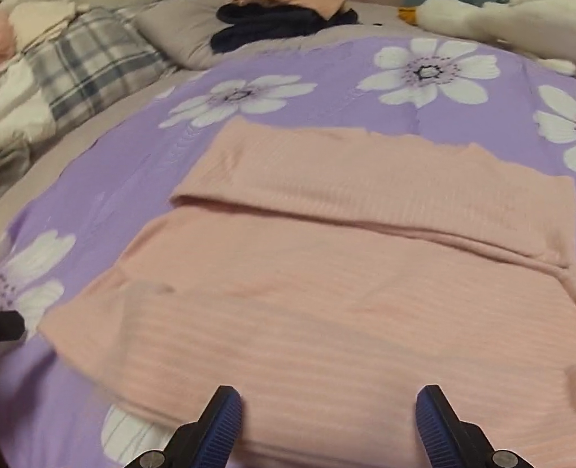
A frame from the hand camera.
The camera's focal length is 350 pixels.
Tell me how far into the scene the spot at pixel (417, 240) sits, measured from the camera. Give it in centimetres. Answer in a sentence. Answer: From where the picture was taken, the spot at pixel (417, 240) is about 23.0 centimetres away.
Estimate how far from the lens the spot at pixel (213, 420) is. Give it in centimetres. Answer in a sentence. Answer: Looking through the camera, the spot at pixel (213, 420) is about 8.8 centimetres away.
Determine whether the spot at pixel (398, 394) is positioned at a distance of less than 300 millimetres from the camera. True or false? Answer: true
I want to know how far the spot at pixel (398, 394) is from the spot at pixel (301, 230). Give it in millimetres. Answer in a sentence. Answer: The estimated distance from the spot at pixel (301, 230) to the spot at pixel (398, 394) is 157 millimetres.
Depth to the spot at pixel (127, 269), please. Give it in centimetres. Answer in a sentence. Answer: The spot at pixel (127, 269) is at a depth of 25.1 centimetres.
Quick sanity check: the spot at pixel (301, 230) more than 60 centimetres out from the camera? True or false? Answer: false
